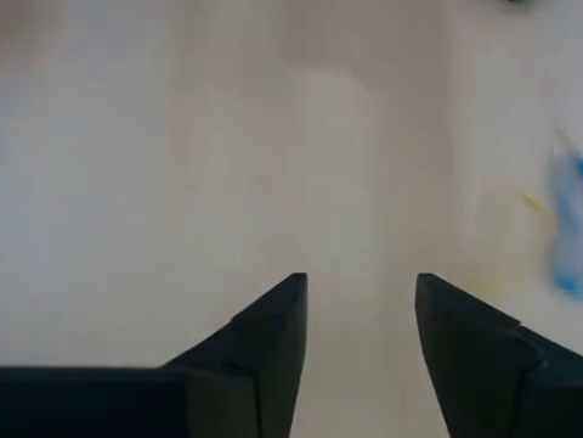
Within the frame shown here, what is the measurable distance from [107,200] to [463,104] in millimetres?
202

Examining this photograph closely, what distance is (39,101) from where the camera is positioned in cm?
22.7

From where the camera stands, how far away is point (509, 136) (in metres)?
0.212

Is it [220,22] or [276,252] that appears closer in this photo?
[276,252]

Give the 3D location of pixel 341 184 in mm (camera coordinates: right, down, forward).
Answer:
(27, -19, 210)

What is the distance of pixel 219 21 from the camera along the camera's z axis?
235 millimetres

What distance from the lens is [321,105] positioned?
0.221 metres

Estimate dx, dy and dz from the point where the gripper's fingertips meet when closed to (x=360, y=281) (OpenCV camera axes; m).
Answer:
(0.016, 0.012, 0.091)

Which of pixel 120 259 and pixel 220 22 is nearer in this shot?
pixel 120 259

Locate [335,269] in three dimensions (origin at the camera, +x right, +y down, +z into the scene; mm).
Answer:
(23, 26, 201)

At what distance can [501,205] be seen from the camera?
204mm

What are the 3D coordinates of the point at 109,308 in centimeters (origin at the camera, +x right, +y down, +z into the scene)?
(-8.9, 4.4, 20.2)

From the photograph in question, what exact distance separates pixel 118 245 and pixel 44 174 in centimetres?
5.7

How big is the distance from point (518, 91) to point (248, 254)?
180mm

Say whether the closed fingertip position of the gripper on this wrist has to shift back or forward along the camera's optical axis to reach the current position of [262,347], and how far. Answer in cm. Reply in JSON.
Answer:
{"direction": "back", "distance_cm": 4.3}

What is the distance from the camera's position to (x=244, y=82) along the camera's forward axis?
22.5cm

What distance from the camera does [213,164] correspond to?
0.216 metres

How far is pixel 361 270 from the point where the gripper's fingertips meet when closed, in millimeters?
94

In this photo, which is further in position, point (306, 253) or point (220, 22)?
point (220, 22)

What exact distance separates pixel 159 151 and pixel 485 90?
0.613ft

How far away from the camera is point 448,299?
0.084m

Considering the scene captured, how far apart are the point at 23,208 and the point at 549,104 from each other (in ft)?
0.968

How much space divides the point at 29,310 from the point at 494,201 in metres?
0.245

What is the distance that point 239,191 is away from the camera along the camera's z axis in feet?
0.695

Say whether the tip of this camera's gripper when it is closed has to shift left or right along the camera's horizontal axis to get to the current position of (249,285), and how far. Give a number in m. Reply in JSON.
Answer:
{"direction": "left", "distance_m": 0.040}
